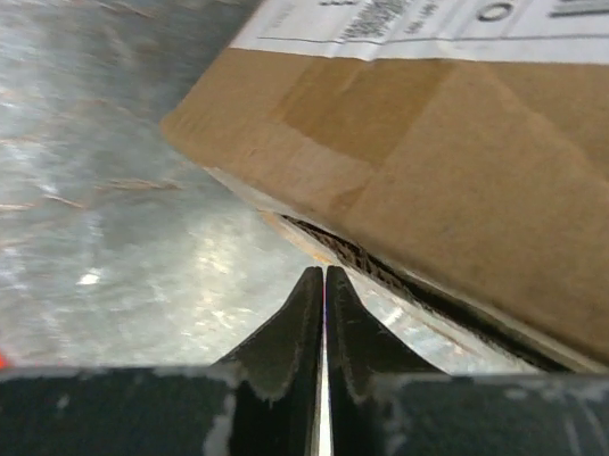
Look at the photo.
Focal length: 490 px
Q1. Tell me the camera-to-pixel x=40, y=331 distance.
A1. Pixel x=40, y=331 sits about 16.5cm away.

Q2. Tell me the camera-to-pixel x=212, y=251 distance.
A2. Pixel x=212, y=251 sits about 18.4cm away.

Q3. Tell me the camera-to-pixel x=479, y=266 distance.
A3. Pixel x=479, y=266 sits about 6.9cm away.

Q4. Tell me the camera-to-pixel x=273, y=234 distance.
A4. Pixel x=273, y=234 sits about 19.3cm away.

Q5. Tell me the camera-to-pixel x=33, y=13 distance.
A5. Pixel x=33, y=13 sits about 13.8cm away.

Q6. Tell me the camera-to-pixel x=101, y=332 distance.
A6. Pixel x=101, y=332 sits about 17.5cm away.

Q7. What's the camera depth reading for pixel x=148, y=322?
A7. 18.1cm from the camera.

